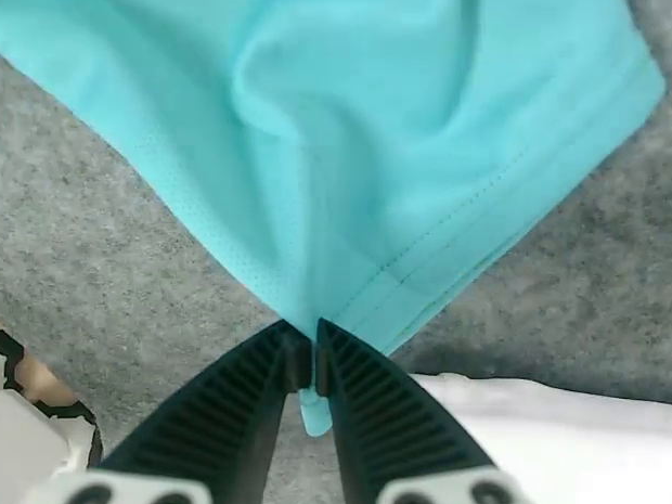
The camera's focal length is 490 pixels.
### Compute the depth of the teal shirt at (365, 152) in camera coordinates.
161 mm.

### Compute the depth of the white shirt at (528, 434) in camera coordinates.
186 mm.

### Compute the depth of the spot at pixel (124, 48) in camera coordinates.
150 mm.

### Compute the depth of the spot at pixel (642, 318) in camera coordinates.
196 mm.

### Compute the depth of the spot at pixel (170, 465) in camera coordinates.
81 mm.

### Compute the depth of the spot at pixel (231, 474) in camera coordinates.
82 mm.

